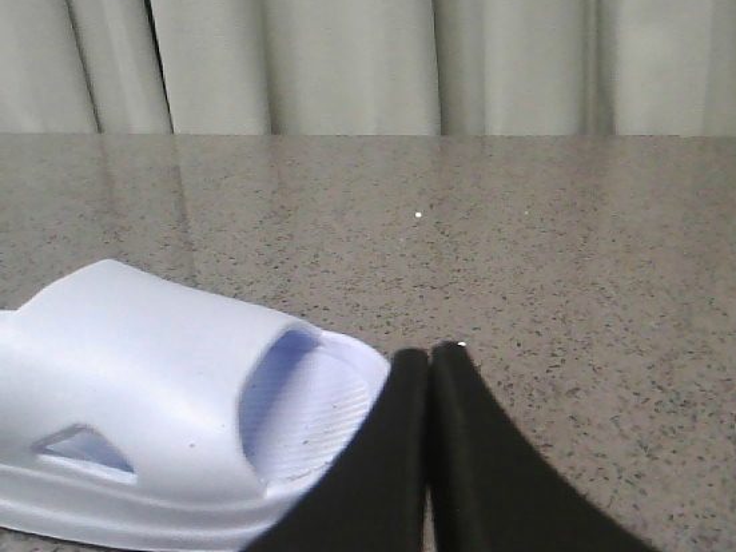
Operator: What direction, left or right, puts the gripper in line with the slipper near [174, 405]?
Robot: Confirmed: left.
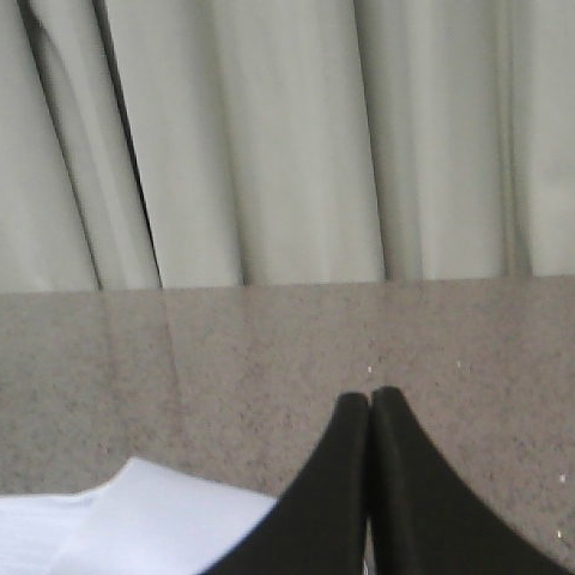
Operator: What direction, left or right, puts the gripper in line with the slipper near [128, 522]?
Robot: Confirmed: left.
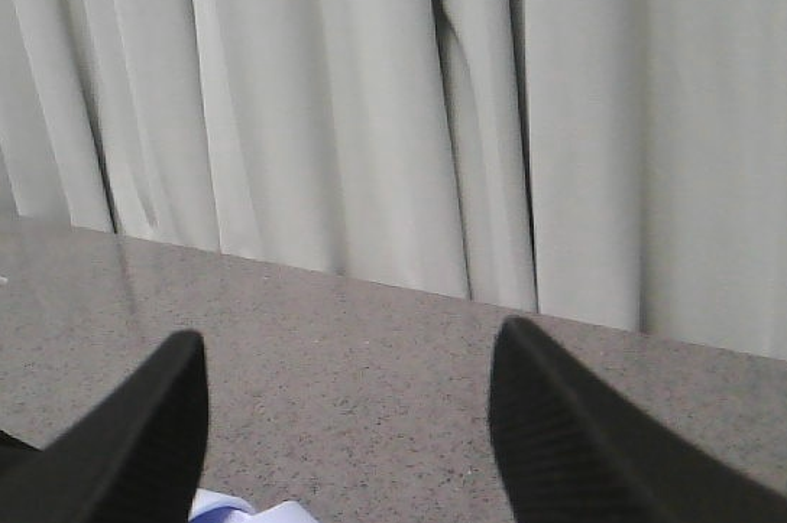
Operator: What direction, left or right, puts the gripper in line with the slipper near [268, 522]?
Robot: Confirmed: left.
